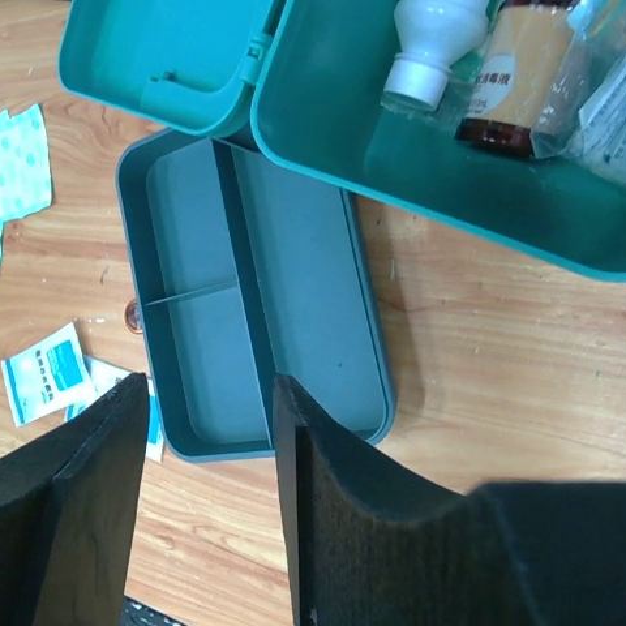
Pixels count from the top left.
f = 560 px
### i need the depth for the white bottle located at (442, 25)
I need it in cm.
25.9cm.

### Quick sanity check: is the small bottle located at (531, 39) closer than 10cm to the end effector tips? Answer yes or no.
No.

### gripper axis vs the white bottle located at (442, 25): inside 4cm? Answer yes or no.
No.

